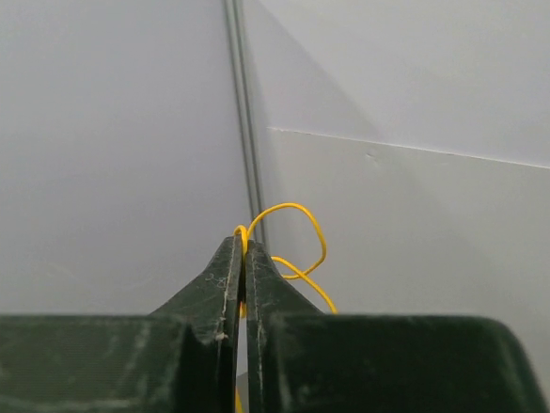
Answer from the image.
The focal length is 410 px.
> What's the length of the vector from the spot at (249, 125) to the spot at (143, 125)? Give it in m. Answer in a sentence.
The straight-line distance between the spot at (249, 125) and the spot at (143, 125) is 0.246 m.
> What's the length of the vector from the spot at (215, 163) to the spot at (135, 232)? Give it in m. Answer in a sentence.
The straight-line distance between the spot at (215, 163) and the spot at (135, 232) is 0.236 m.
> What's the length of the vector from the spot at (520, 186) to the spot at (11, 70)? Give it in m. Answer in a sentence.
The straight-line distance between the spot at (520, 186) and the spot at (11, 70) is 0.793 m.
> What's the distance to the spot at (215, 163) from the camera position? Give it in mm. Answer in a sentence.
Along the camera's viewing axis, the spot at (215, 163) is 927 mm out.
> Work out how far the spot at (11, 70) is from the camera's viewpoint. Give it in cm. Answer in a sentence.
The spot at (11, 70) is at a depth of 67.0 cm.
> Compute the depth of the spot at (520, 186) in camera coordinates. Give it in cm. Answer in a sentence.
In camera coordinates, the spot at (520, 186) has a depth of 49.1 cm.
